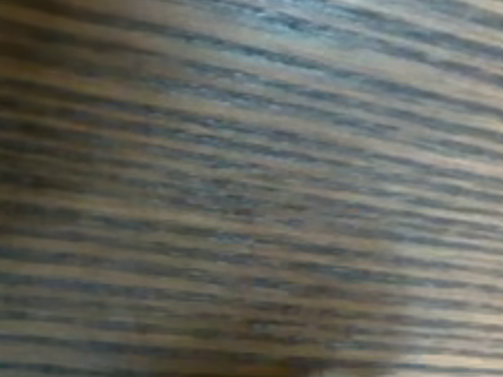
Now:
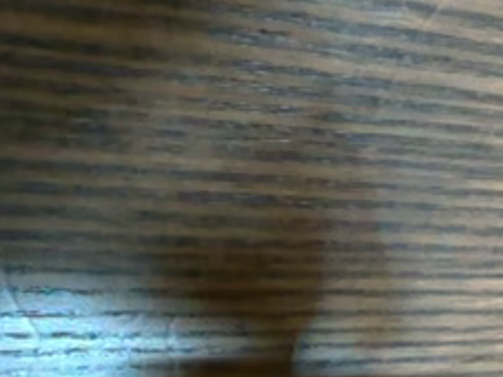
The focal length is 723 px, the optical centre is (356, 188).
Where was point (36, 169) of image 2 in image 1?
[176, 234]
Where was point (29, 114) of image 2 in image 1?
[181, 183]
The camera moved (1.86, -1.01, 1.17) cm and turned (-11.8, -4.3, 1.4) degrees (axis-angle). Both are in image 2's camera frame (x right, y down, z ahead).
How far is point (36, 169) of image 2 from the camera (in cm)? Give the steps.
Match in image 1: (176, 234)
Lens distortion: small
With the camera's turn undone = (176, 234) rotated by (11.8, 4.3, -1.4) degrees = (231, 88)
Disparity in x = 231 − 36 = 195 px
Pixels from centre = 231 − 356 = -125 px
Depth = (focal length × move right − pixels from centre × move ahead) ÷ disparity = (723 × 1.86 − (-125) × 1.17) ÷ 195 = (1344.78 − (-146.25)) ÷ 195 = 1491.03 ÷ 195 = 7.6 cm
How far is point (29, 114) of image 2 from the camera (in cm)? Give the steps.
Match in image 1: (181, 183)
Lens distortion: small
With the camera's turn undone = (181, 183) rotated by (11.8, 4.3, -1.4) degrees = (233, 37)
Disparity in x = 233 − 29 = 204 px
Pixels from centre = 233 − 356 = -123 px
Depth = (focal length × move right − pixels from centre × move ahead) ÷ disparity = (723 × 1.86 − (-123) × 1.17) ÷ 204 = (1344.78 − (-143.91)) ÷ 204 = 1488.69 ÷ 204 = 7.3 cm
